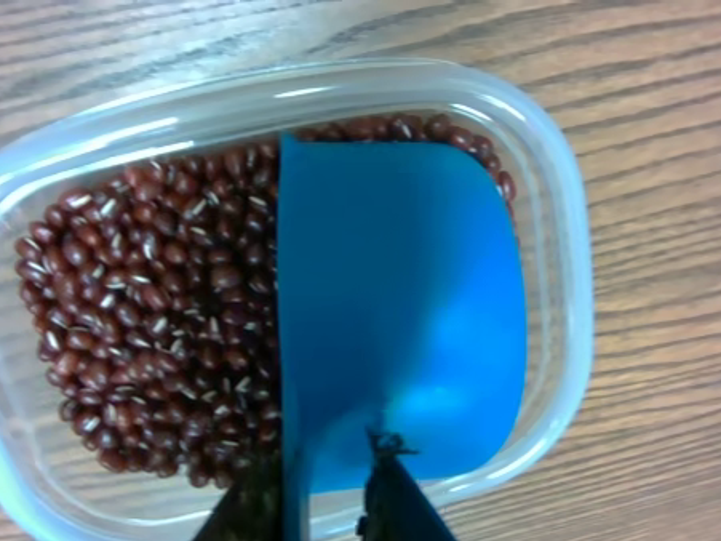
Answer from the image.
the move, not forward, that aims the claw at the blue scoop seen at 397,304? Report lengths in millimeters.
Right by 11 mm, then up by 26 mm.
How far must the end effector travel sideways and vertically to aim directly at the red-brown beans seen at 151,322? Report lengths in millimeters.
Left by 49 mm, then up by 6 mm.
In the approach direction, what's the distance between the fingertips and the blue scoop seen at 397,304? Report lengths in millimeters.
Approximately 17 mm.
